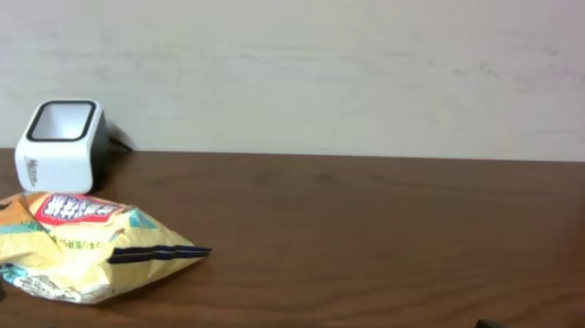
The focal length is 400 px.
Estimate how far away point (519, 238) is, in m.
0.431
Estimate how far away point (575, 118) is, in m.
0.579
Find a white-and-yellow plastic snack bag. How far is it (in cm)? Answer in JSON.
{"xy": [77, 248], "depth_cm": 32.6}
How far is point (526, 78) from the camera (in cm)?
55.1
